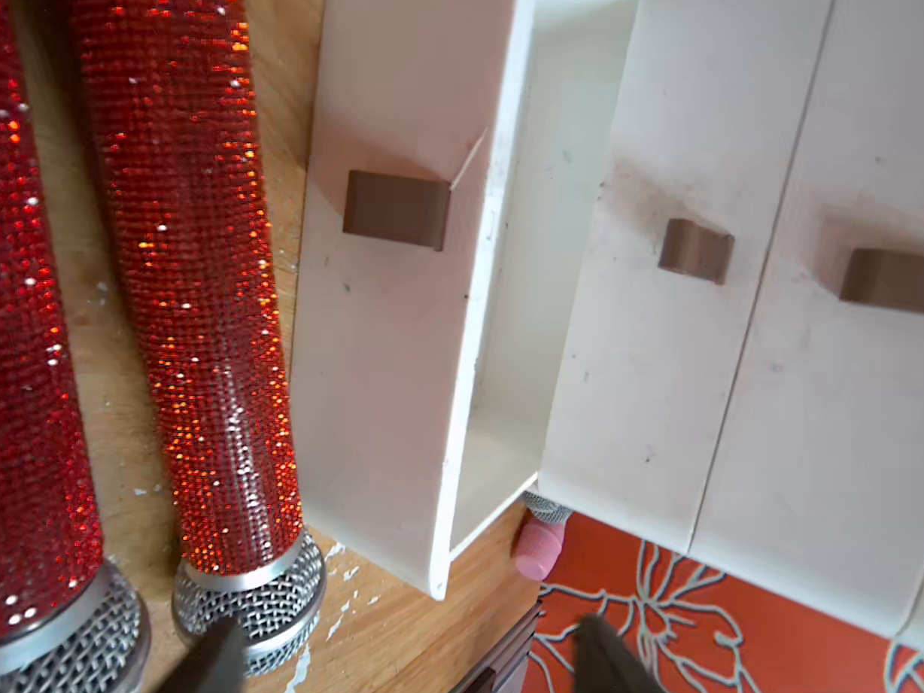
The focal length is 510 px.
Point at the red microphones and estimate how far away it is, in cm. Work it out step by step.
Pixel: (187, 227)
Endpoints: (126, 298), (274, 278)
Size in the image = √((274 - 126)² + (298 - 278)²) = 149 px
Physical size ≈ 4.0 cm
Depth = focal length · physical size / size in the image = 510 · 4.0 / 149 = 13.7 cm
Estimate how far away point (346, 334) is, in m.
0.195
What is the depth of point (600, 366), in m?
0.253
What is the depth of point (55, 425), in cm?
10.5
